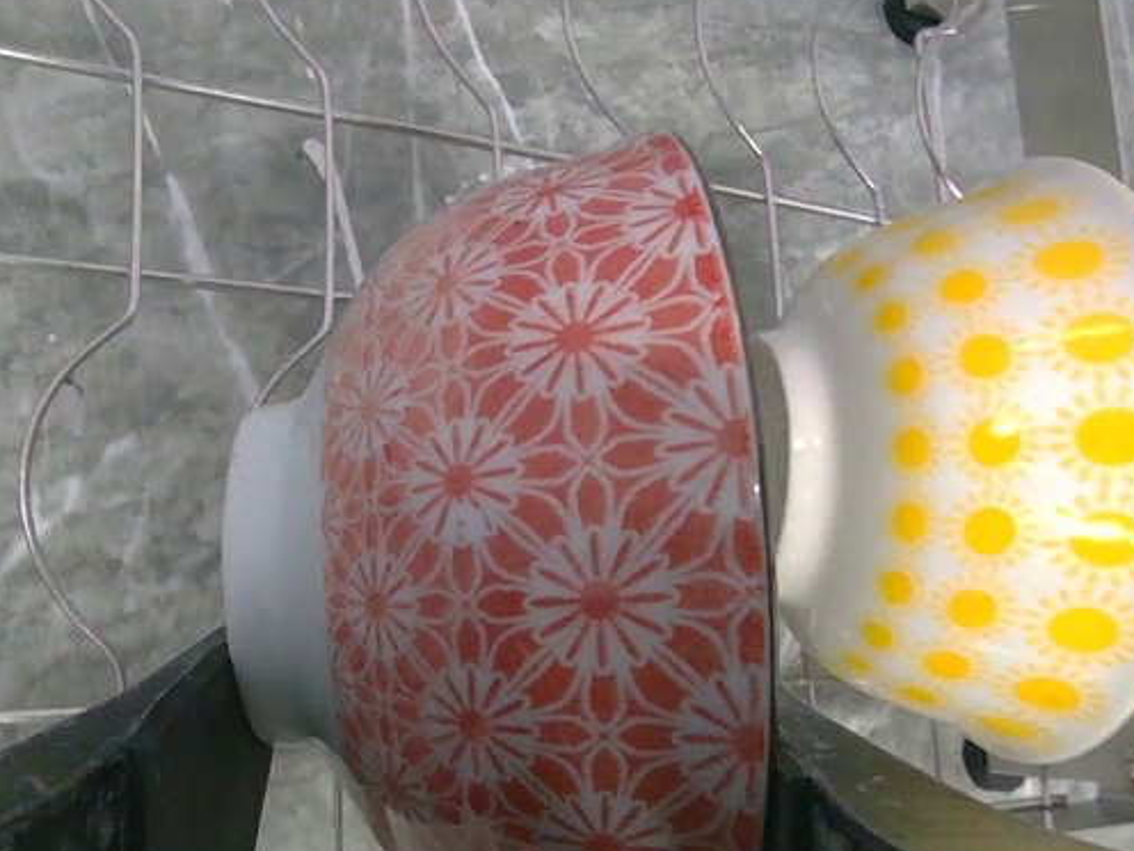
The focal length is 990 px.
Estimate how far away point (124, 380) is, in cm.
22.9
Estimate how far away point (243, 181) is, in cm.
24.8
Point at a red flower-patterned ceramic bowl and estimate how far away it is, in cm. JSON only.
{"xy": [501, 598], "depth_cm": 9.2}
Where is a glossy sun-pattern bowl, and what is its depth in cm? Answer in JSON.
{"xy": [993, 362], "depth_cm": 16.1}
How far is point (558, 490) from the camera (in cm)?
9.1
